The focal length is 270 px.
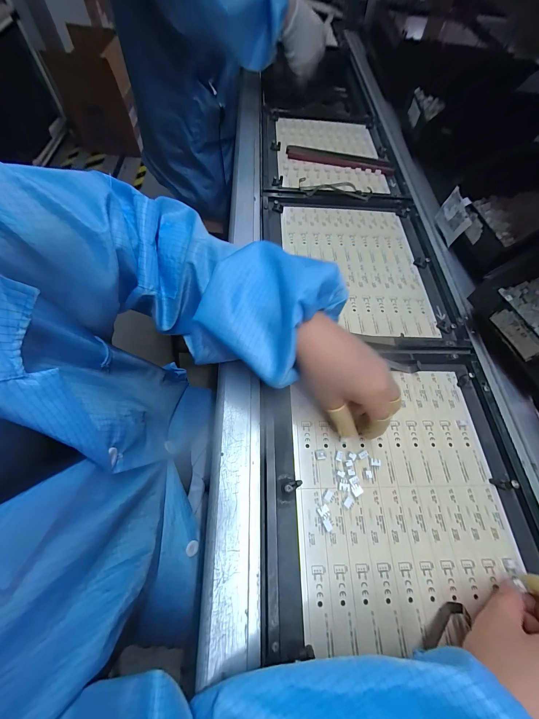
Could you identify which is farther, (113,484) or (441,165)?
(441,165)

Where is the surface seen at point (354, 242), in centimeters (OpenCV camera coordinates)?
(13.9, -19.1, 44.1)

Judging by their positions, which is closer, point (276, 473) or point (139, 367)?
point (276, 473)

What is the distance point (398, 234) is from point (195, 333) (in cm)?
39.5

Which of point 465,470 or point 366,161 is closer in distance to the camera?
point 465,470

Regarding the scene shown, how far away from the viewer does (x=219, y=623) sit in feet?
0.707

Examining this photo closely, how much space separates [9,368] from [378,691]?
0.302 metres

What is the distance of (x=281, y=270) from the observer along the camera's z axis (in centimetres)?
23.8

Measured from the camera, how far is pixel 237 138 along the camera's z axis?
581 mm

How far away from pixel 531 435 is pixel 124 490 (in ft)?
1.463

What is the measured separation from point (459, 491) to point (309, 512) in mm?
159

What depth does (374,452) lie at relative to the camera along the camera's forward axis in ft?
0.956

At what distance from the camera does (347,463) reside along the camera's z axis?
27.6cm

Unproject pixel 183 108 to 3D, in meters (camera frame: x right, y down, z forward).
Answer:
(-0.221, -0.641, 0.691)

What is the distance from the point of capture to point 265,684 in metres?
0.182

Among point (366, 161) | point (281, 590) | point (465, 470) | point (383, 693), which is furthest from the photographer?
point (366, 161)

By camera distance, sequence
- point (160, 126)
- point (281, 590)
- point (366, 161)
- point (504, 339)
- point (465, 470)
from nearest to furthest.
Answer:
point (281, 590), point (465, 470), point (504, 339), point (366, 161), point (160, 126)

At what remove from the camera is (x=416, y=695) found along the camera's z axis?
0.506ft

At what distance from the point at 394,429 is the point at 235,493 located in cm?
18.6

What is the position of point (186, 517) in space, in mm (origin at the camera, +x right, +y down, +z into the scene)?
(-122, 233, 397)

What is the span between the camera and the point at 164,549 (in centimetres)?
37.4

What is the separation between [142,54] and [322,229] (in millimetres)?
598

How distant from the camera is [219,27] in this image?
47.5 cm
